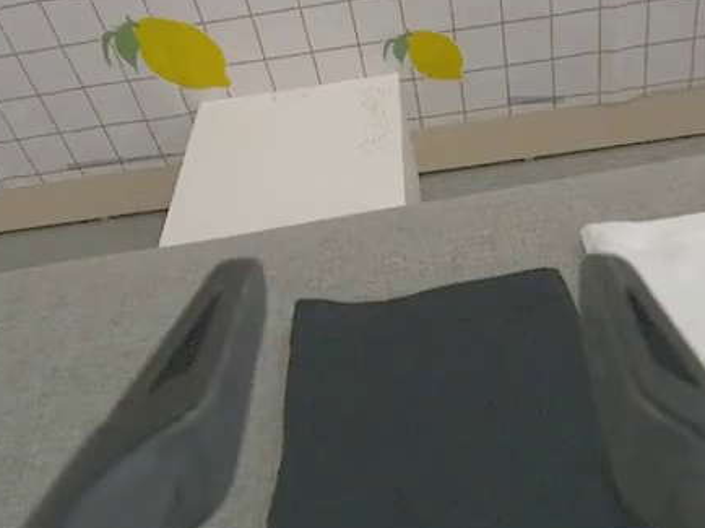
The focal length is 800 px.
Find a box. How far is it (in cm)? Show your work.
Position in the image: (294, 156)
Edges: (179, 175), (408, 136)
Span in pixels = sqrt((408 - 179)**2 + (175 - 136)**2) = 232 px
True span ~ 21.8 cm
Depth = focal length * true span / span in pixels = 800 * 21.8 / 232 = 75.2 cm
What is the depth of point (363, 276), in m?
0.316
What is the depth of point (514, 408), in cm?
25.2
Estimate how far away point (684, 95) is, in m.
0.843
